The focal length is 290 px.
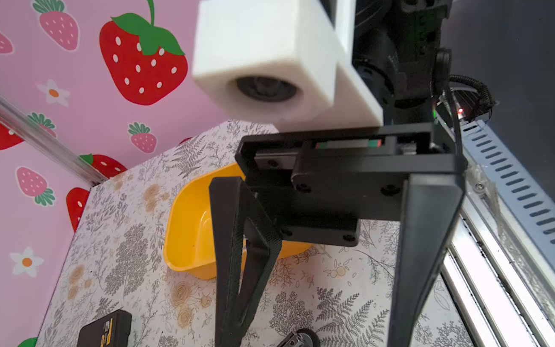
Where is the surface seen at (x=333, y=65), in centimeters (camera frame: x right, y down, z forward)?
(1.6, -2.8, 8.6)

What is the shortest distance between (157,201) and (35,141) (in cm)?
37.0

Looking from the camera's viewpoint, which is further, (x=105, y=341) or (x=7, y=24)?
(x=7, y=24)

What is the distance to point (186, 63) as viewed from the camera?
65.9 centimetres

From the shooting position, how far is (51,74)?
647 mm

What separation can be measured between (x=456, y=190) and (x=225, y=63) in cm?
8.9

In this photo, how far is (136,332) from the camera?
17.20 inches

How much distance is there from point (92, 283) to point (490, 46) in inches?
32.29

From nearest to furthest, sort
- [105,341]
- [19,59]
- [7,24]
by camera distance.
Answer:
1. [105,341]
2. [7,24]
3. [19,59]

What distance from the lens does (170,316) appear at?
0.429 meters

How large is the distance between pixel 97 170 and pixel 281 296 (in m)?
0.718

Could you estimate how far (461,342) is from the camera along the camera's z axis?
0.268 metres

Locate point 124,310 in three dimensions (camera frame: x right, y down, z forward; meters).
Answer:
(-0.266, 0.224, 0.476)

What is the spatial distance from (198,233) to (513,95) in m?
0.519

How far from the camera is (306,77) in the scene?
0.253 feet

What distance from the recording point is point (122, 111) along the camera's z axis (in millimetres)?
721

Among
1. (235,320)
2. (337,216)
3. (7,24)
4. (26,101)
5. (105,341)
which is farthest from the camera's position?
(26,101)

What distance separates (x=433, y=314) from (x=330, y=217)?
221 millimetres

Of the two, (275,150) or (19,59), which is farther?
(19,59)

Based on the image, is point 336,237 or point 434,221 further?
point 336,237

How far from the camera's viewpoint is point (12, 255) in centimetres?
58.2

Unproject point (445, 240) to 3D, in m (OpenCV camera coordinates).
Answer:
(0.061, 0.023, 0.101)

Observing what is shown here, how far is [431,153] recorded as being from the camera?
4.90 inches
